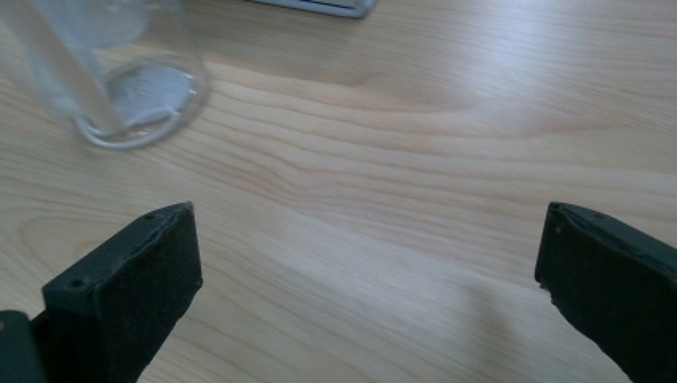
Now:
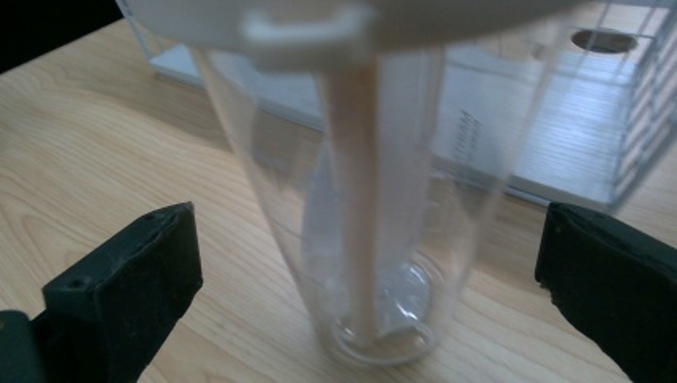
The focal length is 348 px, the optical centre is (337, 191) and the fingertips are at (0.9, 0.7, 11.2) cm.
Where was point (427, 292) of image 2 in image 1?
[189, 91]
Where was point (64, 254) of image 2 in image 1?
out of view
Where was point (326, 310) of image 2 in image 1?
[61, 107]
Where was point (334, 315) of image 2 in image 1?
[73, 113]
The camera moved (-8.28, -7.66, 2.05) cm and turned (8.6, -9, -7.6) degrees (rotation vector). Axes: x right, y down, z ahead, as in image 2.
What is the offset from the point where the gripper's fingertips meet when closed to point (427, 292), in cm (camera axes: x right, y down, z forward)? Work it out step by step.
Same point in image 1: (189, 91)
Lens distortion: small
Corrected for the turn = (189, 91) rotated by (-8.6, 9, 7.6) degrees = (263, 135)
Disparity in x = 263 - 427 = -164 px
Pixels from centre = 263 - 337 = -74 px
Depth = (focal length · move right - pixels from centre · move ahead) / disparity = (348 · (-8.28) - (-74) · 2.05) / (-164) = (-2881.44 - (-151.7)) / (-164) = -2729.74 / (-164) = 16.6 cm
Right of the camera = (x - centre x) · depth / focal length = (427 - 337) · 16.6 / 348 = 4.3 cm
Down from the camera = (y - centre y) · depth / focal length = (292 - 191) · 16.6 / 348 = 4.8 cm
From the fingertips = (right, down, depth) - fingertips = (4.3, 4.8, 16.6) - (0.9, 0.7, 11.2) = (3.4, 4.1, 5.4) cm
If I closed now, would that point be between the fingertips? no
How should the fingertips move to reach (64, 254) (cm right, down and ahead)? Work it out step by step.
Same point in image 1: out of view, so can't triangulate
Depth by eye ≈ 21.2 cm
Right of the camera ≈ -16.8 cm
Down from the camera ≈ 3.9 cm
From the fingertips = (right, down, depth) - fingertips = (-16.8, 3.9, 21.2) - (0.9, 0.7, 11.2) = (-17.7, 3.2, 10.0) cm
If I closed now, would that point be between the fingertips? no
